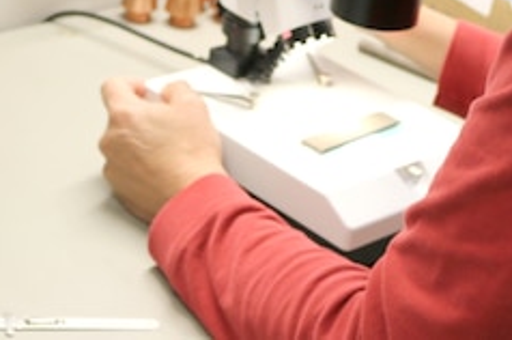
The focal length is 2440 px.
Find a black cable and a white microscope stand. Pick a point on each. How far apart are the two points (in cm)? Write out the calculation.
Black cable: at (125, 31), depth ≈ 203.4 cm
White microscope stand: at (321, 121), depth ≈ 179.0 cm
Difference in the image plane ≈ 18.2 cm
Depth difference = 203.4 - 179.0 = 24.4 cm
Distance = √(difference in the image plane² + depth difference²) = √(18.2² + 24.4²) = 30.4 cm
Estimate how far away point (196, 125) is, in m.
1.730
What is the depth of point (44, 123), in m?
1.830
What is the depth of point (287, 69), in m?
1.863
